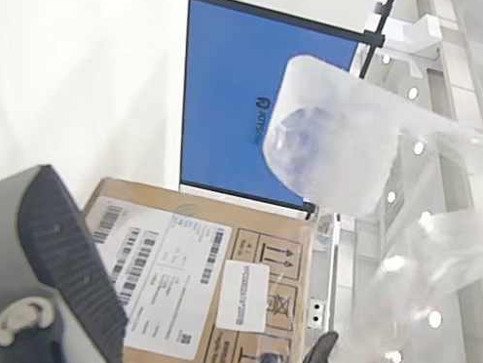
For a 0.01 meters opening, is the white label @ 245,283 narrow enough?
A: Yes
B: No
B

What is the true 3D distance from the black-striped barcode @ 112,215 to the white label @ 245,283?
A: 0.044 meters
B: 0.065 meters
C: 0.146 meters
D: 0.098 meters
D

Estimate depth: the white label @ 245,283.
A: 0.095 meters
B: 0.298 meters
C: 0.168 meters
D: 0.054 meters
B

